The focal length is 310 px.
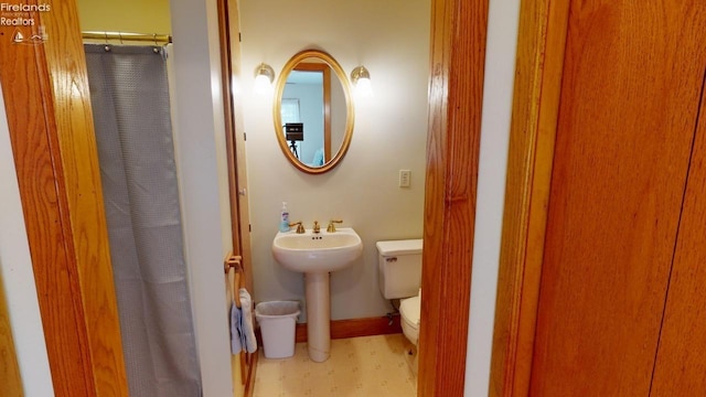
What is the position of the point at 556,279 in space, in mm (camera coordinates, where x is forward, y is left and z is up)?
(557, -362, -144)

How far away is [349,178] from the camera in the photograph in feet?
7.27

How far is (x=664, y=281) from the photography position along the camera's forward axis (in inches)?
15.6

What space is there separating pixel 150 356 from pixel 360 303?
4.57ft

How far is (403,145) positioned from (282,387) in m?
1.77

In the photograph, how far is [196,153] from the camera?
49.0 inches

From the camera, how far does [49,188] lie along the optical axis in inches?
20.2

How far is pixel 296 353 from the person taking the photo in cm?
223

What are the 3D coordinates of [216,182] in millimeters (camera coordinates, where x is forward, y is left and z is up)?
(1265, 551, 65)

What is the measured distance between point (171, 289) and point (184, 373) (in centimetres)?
40

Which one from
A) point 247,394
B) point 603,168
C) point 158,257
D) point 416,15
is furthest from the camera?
point 416,15

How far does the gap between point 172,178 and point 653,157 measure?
1.46 m

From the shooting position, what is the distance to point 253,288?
87.3 inches

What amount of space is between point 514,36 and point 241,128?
164 cm

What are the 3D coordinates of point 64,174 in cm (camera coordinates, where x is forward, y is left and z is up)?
(52, 48, 4)

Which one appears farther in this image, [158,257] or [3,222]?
[158,257]

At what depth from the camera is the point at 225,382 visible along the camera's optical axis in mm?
1407

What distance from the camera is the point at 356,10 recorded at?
81.0 inches

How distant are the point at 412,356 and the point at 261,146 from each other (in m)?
1.78

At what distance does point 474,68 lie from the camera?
0.59 m

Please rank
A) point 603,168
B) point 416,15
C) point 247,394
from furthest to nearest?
point 416,15 > point 247,394 > point 603,168

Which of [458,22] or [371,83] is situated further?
[371,83]
